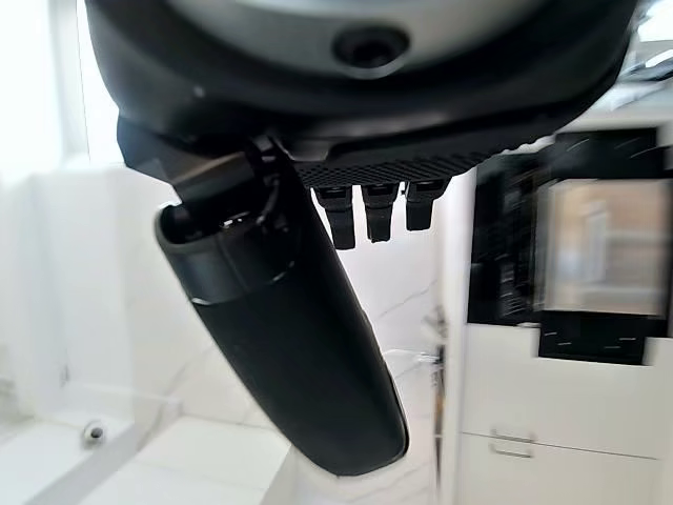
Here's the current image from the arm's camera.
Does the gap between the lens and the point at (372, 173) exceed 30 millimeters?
Yep.
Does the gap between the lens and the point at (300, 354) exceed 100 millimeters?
Nope.
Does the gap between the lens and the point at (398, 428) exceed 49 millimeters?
Yep.
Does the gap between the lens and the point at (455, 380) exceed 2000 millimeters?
Nope.
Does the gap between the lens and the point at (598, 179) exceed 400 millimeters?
Yep.
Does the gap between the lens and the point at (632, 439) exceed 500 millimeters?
Yep.
